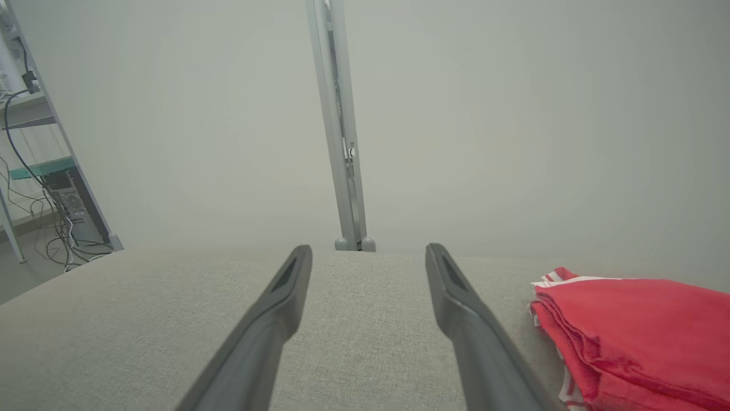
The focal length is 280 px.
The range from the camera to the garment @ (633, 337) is 18.1 cm.
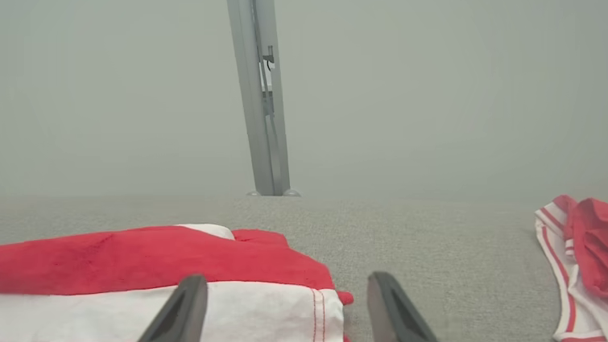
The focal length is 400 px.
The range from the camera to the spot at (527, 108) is 65.1 cm.
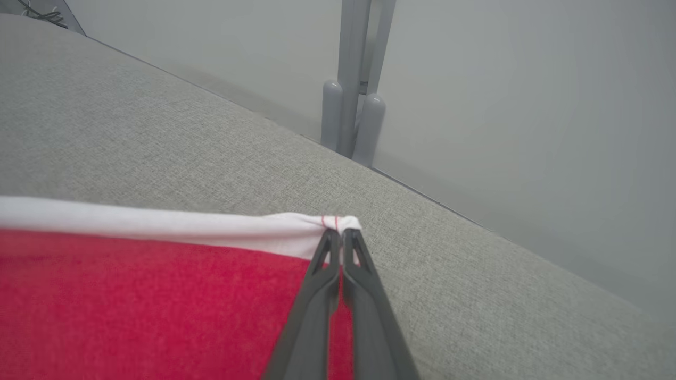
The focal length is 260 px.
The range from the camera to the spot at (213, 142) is 20.0 cm.
